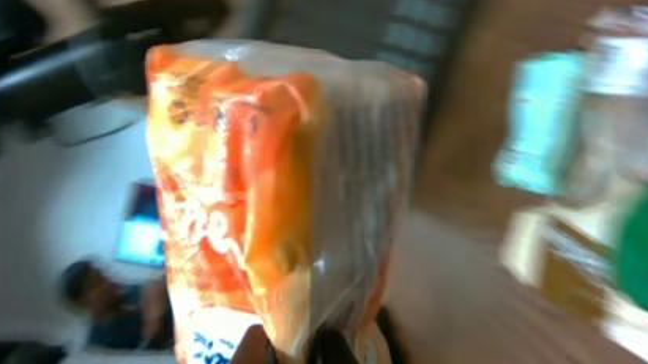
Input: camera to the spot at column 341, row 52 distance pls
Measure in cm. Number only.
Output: 61.0
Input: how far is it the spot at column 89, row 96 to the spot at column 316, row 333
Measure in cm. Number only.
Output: 39.7
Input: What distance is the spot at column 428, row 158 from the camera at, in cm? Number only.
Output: 68.1
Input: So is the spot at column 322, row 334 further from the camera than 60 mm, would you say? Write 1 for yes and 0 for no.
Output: 1
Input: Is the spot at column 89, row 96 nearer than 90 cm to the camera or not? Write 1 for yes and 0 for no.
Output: 1
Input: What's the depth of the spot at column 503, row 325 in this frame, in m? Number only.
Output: 0.459
